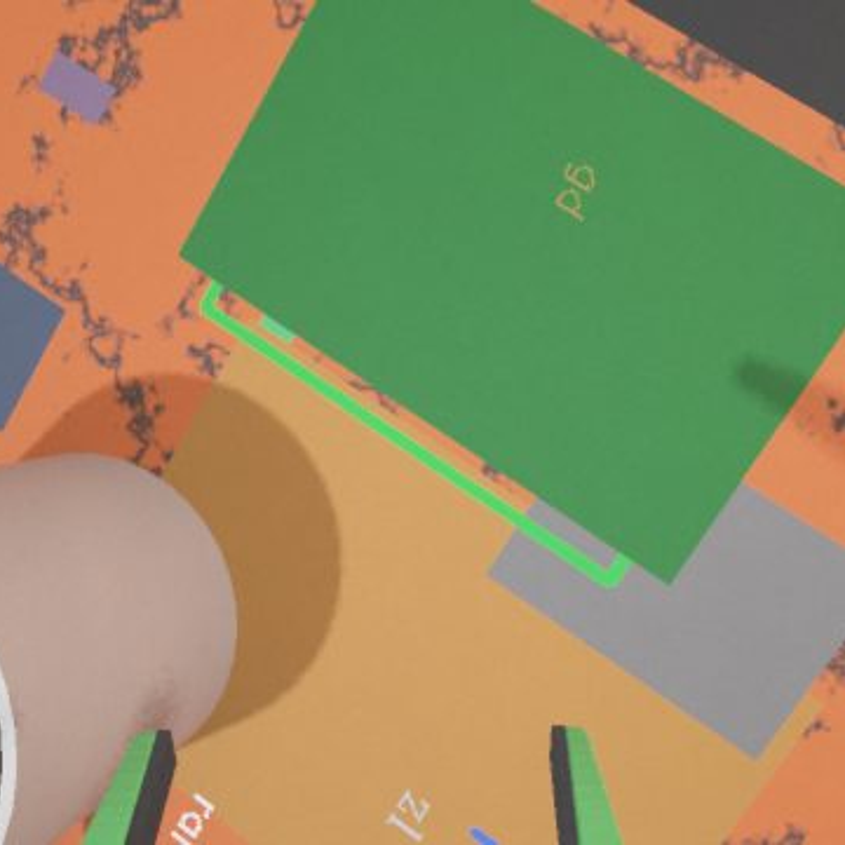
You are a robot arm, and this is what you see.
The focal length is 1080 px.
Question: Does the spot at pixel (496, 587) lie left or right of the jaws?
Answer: right

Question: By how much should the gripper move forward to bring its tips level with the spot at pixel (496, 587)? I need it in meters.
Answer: 0.123 meters

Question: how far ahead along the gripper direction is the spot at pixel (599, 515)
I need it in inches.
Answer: 5.0 inches

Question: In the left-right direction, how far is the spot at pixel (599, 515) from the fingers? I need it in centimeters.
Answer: right: 4.6 centimeters

